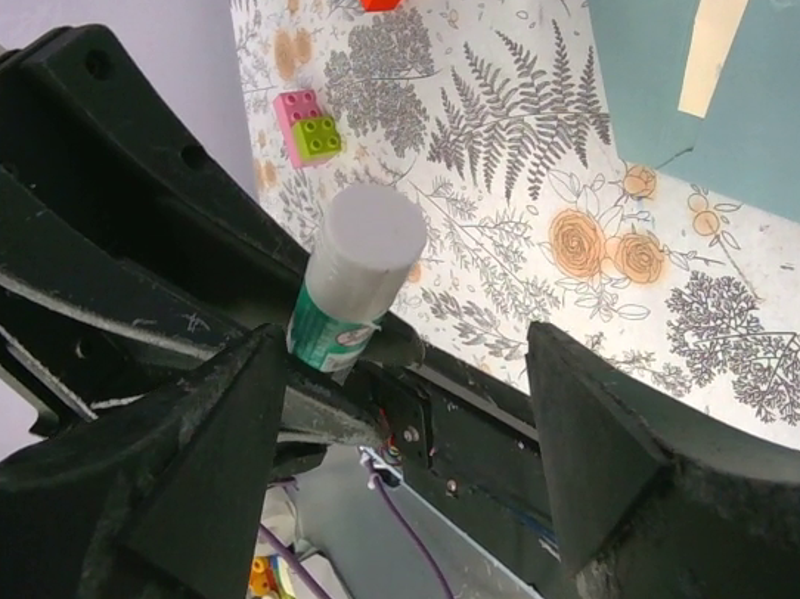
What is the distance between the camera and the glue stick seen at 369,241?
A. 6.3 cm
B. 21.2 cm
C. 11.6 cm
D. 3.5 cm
C.

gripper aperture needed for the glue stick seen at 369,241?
1.8 cm.

